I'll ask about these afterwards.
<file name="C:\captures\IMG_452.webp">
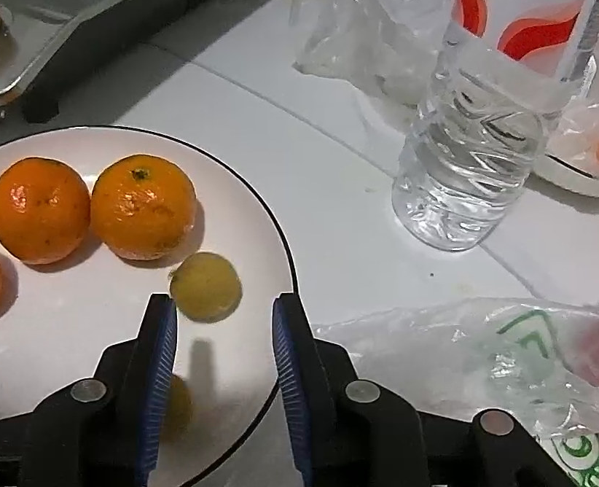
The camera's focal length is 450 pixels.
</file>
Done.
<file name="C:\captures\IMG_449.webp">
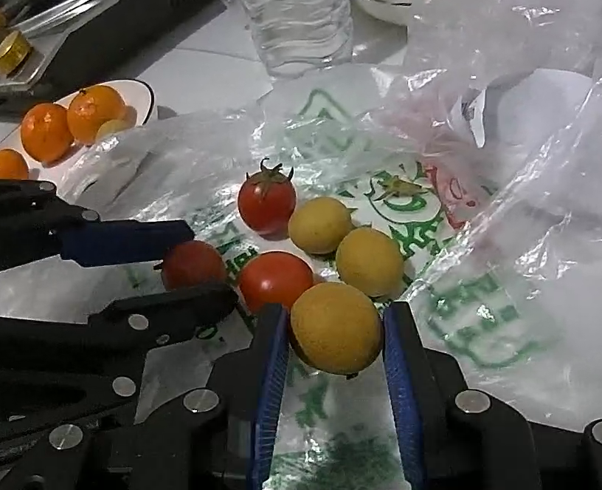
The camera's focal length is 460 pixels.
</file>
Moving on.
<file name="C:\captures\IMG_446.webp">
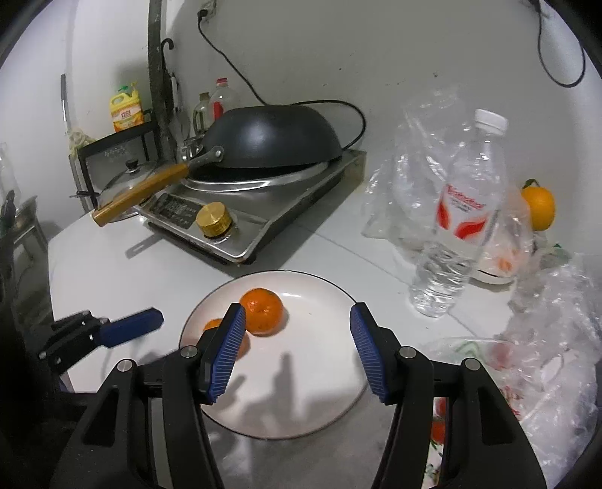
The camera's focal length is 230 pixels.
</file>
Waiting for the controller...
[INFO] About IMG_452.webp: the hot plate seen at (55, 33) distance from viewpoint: 18 centimetres
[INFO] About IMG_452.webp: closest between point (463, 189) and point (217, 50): point (463, 189)
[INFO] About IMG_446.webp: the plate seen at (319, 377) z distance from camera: 18 centimetres
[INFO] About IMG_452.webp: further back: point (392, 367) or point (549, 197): point (549, 197)
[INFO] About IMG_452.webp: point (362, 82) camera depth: 32 centimetres
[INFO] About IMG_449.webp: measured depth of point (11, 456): 9 centimetres
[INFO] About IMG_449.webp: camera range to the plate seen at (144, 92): 29 centimetres
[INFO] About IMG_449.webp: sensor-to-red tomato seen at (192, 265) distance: 18 centimetres
